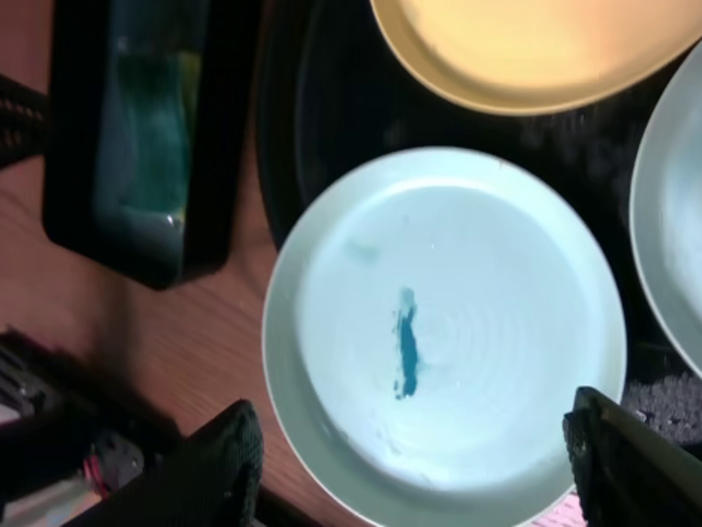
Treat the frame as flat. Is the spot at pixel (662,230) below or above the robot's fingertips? The spot at pixel (662,230) appears above the robot's fingertips in the frame.
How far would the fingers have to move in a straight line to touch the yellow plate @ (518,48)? 20.2 centimeters in a straight line.
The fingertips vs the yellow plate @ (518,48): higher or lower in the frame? The fingertips are lower in the frame.
